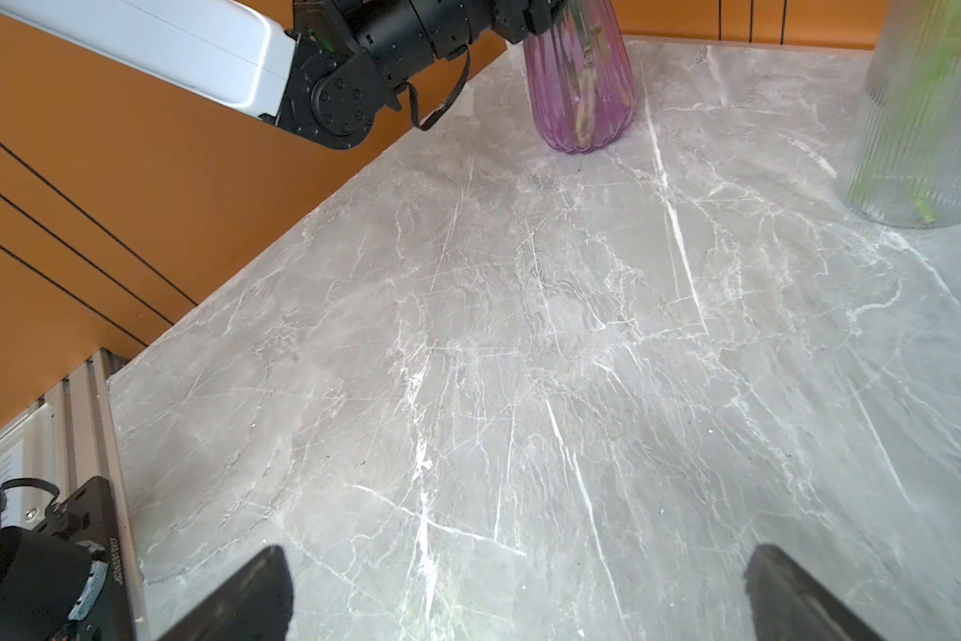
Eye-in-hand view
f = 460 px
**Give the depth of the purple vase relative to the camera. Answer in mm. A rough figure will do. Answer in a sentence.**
In camera coordinates, the purple vase has a depth of 410 mm.

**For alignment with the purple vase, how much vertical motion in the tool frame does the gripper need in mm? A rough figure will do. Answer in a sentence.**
The end-effector-frame vertical offset from the gripper line to the purple vase comes out to 82 mm up.

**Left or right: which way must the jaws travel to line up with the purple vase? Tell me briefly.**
Measured against the claw, the purple vase lies right.

